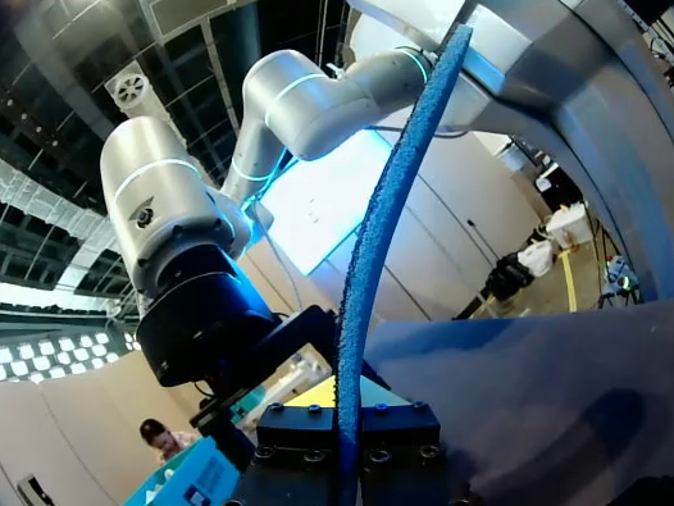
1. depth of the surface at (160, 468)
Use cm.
The depth is 48.7 centimetres.
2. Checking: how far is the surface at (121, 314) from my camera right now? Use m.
Somewhere near 4.749 metres.
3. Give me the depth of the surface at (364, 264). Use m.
That's 0.071 metres.
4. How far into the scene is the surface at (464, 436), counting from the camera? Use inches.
Maybe 8.4 inches.
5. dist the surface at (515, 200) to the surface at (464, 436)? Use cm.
273.8 centimetres
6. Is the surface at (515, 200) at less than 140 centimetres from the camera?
No.
